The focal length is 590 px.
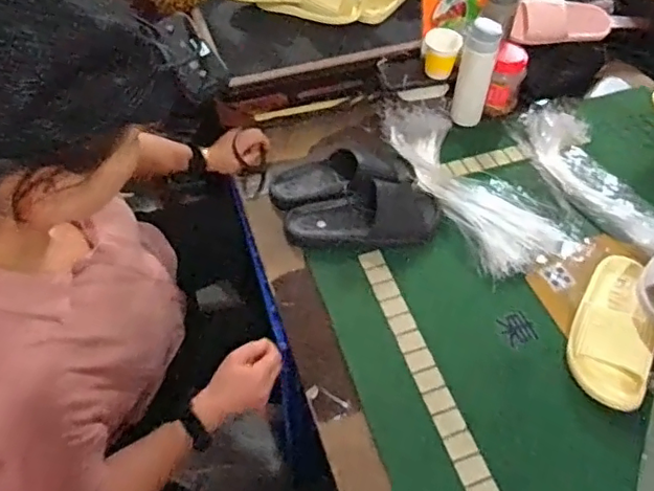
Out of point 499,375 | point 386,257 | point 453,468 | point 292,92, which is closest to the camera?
point 453,468

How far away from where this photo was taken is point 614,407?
0.81 meters

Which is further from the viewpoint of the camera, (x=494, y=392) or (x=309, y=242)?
(x=309, y=242)

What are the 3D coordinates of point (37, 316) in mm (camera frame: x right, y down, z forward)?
(-288, 65, 610)

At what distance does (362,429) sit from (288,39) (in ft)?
2.52

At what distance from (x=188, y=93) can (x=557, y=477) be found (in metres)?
0.63

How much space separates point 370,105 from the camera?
3.854ft

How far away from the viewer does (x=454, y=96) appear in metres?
1.12

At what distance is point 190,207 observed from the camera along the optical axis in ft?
3.73

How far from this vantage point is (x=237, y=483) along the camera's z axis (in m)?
1.38

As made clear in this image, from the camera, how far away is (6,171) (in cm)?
49.1

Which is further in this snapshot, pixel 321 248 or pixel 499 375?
pixel 321 248

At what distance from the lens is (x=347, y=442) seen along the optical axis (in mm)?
808

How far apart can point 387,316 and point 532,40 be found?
2.239ft

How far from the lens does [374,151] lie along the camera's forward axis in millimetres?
1025

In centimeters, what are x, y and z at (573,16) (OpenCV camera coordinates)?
(50.5, -47.0, 114.8)

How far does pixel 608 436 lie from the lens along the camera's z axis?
801mm

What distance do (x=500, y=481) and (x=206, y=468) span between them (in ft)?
2.60

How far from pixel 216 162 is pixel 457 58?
49.4 cm

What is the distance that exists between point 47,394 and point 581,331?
683mm

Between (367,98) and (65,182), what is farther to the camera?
(367,98)

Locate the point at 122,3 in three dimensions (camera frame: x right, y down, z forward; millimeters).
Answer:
(-433, -513, 1183)

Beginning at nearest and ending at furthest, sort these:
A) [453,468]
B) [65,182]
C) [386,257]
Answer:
1. [65,182]
2. [453,468]
3. [386,257]
